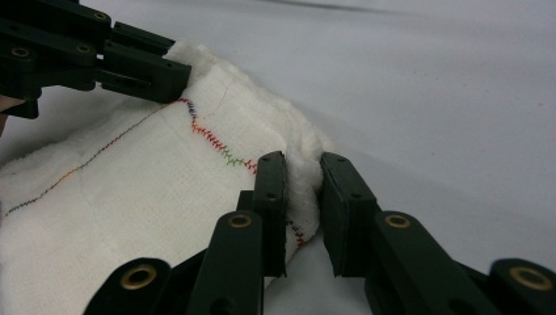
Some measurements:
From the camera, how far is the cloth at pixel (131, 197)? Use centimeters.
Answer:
Approximately 11.7 cm
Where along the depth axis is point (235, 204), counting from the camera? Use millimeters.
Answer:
Approximately 97 mm
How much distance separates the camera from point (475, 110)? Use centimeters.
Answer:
Approximately 11.4 cm
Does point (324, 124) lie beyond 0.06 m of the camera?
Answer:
Yes
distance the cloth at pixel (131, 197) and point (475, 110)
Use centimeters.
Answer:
Approximately 14.4 cm
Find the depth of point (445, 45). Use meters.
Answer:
Approximately 0.133 m
